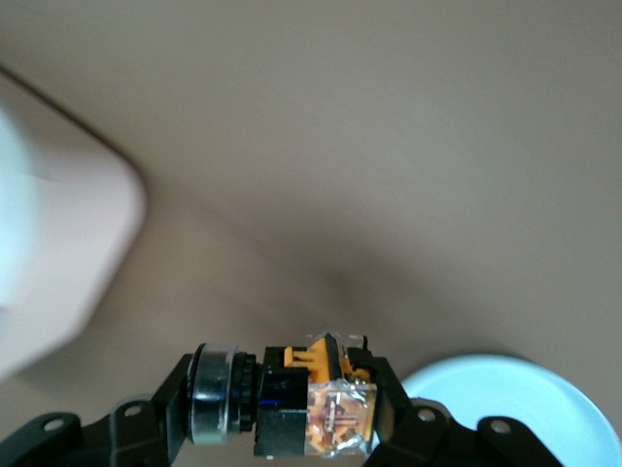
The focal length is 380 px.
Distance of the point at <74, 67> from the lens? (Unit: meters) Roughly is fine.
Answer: 0.31 m
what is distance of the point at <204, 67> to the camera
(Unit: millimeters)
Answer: 298 mm
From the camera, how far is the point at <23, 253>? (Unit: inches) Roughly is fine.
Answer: 8 in
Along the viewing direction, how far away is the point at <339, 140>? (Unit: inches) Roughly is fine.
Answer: 11 in
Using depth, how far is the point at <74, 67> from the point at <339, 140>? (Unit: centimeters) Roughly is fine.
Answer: 23 cm
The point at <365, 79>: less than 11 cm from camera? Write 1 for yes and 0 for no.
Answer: 0
